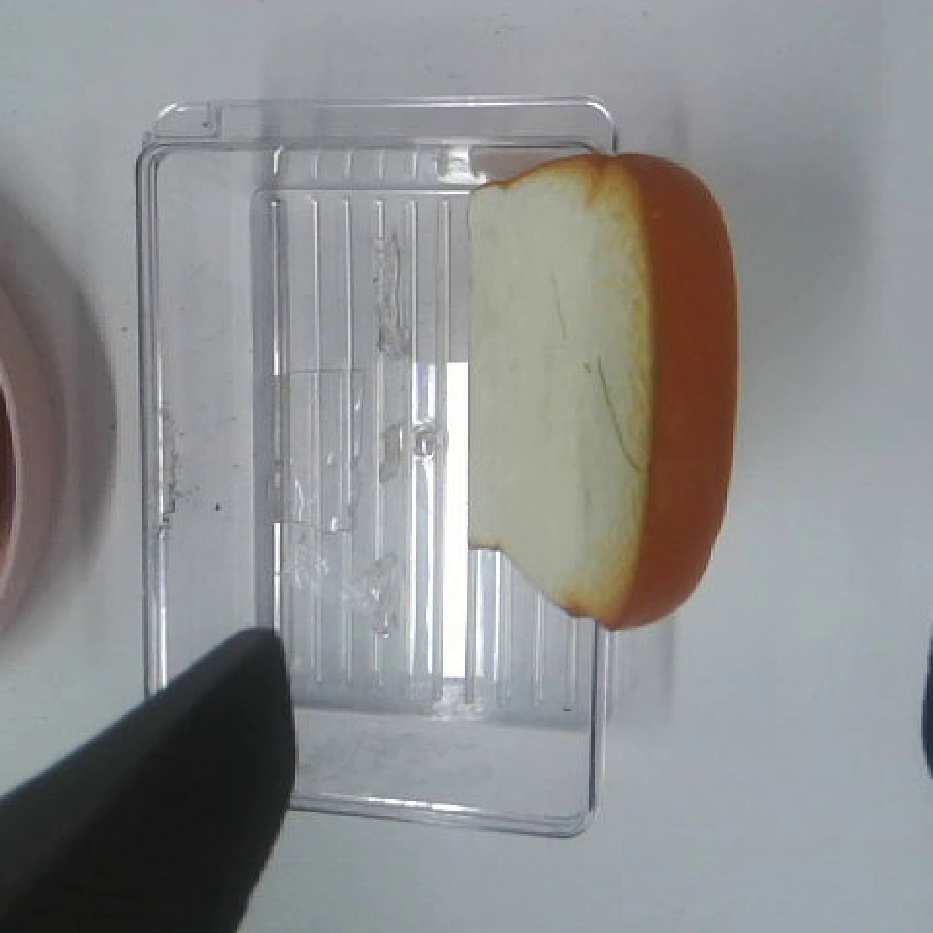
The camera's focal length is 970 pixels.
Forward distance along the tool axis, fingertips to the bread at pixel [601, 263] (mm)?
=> 98 mm
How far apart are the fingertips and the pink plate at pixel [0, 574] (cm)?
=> 27.3 cm
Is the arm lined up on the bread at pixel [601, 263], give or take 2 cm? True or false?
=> false
